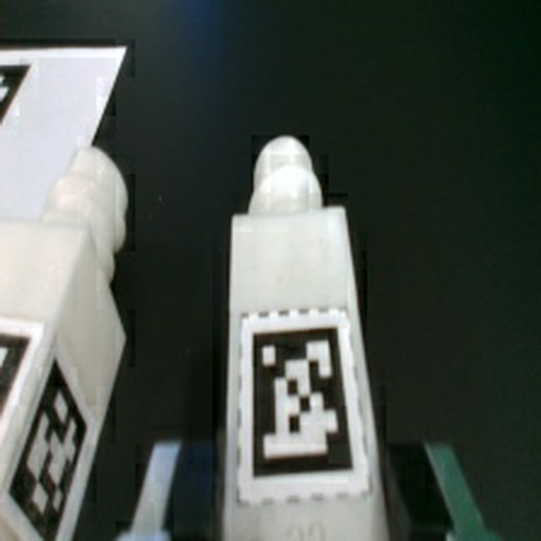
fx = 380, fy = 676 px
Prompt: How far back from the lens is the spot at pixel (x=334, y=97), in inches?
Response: approx. 7.0 inches

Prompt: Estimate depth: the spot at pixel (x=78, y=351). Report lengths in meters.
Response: approx. 0.104 meters

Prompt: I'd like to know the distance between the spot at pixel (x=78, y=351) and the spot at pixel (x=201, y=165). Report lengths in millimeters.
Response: approx. 74 millimeters

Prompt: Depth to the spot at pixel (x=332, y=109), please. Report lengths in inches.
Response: approx. 6.9 inches

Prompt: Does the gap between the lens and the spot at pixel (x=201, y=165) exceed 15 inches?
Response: no

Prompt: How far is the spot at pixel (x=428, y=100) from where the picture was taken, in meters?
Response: approx. 0.174 meters

